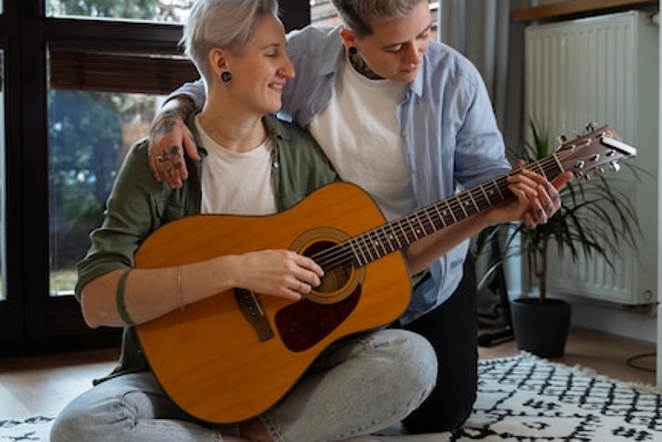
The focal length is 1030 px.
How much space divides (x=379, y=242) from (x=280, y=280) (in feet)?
0.69

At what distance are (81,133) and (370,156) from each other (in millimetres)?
1496

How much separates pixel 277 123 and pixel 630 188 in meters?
1.63

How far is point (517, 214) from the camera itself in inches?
70.6

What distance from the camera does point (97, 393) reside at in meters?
1.72

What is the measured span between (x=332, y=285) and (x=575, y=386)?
1.10m

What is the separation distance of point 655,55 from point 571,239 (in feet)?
2.12

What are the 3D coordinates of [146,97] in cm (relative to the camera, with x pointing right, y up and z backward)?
(-60, 40, -331)

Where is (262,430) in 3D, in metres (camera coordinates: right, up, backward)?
(-0.12, -0.37, -1.85)

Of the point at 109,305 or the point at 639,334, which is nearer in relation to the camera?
the point at 109,305

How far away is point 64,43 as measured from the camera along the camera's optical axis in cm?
314

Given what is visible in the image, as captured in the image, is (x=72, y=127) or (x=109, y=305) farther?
(x=72, y=127)

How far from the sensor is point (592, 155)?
1.82m

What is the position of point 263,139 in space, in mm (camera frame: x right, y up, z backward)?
(-124, 149, -1892)

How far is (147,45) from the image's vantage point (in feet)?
10.8

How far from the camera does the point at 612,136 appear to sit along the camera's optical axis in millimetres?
1834

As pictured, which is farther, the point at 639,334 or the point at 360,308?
the point at 639,334

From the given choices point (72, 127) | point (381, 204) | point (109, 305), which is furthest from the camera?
point (72, 127)

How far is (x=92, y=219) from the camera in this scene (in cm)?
328

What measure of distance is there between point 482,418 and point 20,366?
4.62 ft

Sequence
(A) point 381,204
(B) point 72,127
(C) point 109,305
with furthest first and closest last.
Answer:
(B) point 72,127, (A) point 381,204, (C) point 109,305

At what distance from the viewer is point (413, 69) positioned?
6.05 feet

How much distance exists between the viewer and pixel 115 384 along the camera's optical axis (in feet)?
5.77
